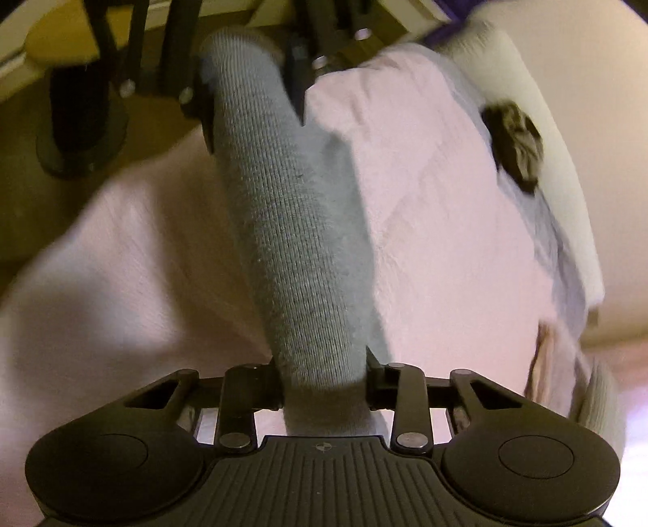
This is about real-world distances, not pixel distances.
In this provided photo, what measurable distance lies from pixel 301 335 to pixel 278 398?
0.023m

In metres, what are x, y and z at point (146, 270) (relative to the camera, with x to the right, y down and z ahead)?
(-0.097, -0.006, 0.141)

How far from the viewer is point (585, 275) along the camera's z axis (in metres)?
0.967

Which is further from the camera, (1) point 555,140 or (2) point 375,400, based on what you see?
(1) point 555,140

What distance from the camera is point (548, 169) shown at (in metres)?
0.887

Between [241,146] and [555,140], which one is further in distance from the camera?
[555,140]

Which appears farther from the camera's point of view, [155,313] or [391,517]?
[155,313]

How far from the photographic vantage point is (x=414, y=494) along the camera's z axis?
4.2cm

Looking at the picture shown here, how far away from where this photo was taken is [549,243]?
0.931m

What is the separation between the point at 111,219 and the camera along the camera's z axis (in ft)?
0.430

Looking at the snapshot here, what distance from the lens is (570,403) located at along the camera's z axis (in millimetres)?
528

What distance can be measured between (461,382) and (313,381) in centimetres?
4.6

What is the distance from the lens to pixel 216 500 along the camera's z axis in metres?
0.039

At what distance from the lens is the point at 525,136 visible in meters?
0.777

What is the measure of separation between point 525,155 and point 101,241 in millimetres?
1109

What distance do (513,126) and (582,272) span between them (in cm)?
70.9

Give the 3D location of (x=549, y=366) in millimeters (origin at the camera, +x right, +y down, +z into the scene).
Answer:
(582, 223, 612)

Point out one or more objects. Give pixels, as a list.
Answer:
- black stand [81, 121]
